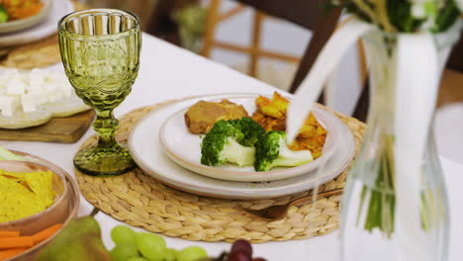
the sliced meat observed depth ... 113.9 centimetres
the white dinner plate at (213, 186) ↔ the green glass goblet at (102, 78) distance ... 18.2 centimetres
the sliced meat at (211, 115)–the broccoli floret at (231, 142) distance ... 9.4 centimetres
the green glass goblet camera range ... 107.9 centimetres
